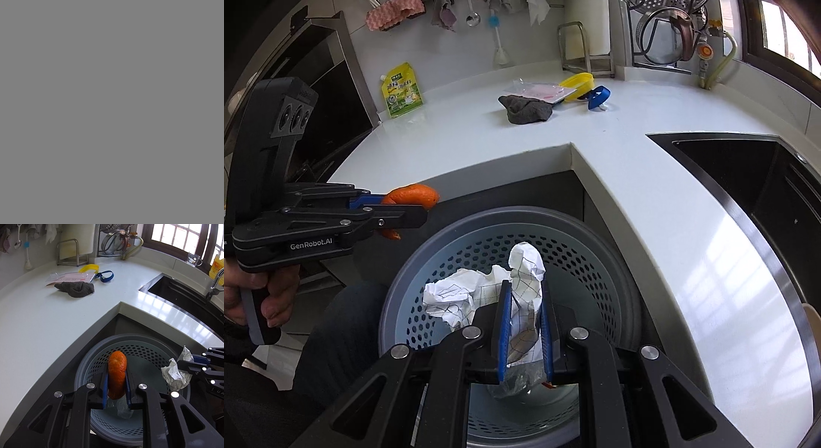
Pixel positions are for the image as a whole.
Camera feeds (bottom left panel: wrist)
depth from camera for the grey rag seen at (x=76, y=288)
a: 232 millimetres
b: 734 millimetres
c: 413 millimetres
a
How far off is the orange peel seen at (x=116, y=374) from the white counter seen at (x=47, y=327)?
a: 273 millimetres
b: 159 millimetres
b
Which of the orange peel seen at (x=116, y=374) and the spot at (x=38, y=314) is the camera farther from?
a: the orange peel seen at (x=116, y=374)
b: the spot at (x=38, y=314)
b
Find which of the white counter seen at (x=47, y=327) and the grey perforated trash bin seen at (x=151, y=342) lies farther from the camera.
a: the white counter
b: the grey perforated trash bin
b
